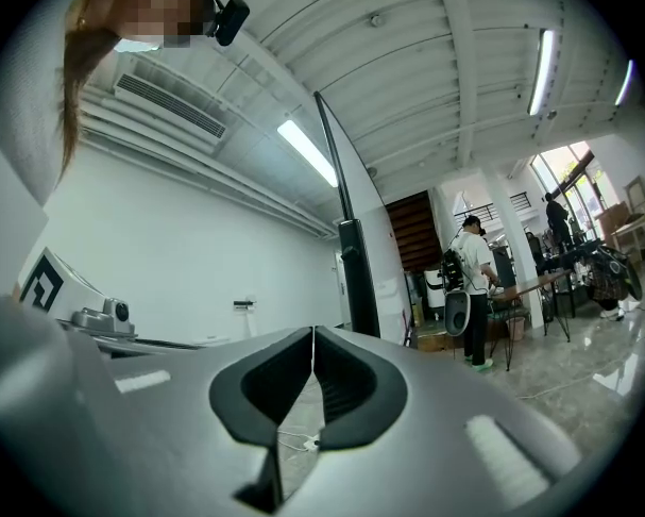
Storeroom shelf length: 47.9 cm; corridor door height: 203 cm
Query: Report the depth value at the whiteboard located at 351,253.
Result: 0.22 meters
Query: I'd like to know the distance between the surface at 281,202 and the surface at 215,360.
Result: 2.43 meters
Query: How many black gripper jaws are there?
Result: There are two black gripper jaws.
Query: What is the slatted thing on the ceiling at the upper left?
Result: An air vent
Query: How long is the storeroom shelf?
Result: The storeroom shelf is 47.9 cm long.
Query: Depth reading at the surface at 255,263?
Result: 2.16 meters
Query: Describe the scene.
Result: A gripper's camera looks out over a bright indoor workspace with white walls, a white ceiling and long ceiling lights. A person stands close by at the upper left, and others are further back on the right near tables and equipment. The floor is shiny and grey, and tall windows let in light at the far right.
